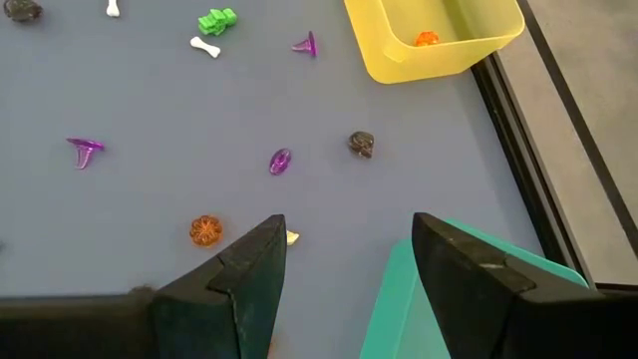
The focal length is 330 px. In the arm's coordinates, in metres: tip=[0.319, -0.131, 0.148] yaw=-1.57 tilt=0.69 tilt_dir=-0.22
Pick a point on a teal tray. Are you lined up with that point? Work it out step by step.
Teal tray: pixel (399, 300)
Where the gripper would land if it went straight down: (296, 262)
Gap right in the picture ~ 0.064 m
Gap up in the picture ~ -0.026 m
Picture right, in the arm's axes = (cos(yaw), sin(yaw)) = (cos(-1.57), sin(-1.57)) = (0.001, -1.000)
Picture up, in the arm's axes = (-sin(yaw), cos(yaw)) = (1.000, 0.001)
Move = gap right * picture right + gap up * picture up = 0.064 * (0.001, -1.000) + (-0.026) * (1.000, 0.001) = (-0.026, -0.064) m
New position = tip + move = (0.319, -0.131) + (-0.026, -0.064) = (0.293, -0.195) m
Length of the move = sqrt((-0.026)**2 + (-0.064)**2) = 0.069 m
Lined up (within 0.02 m)? 0.069 >= 0.02, so no
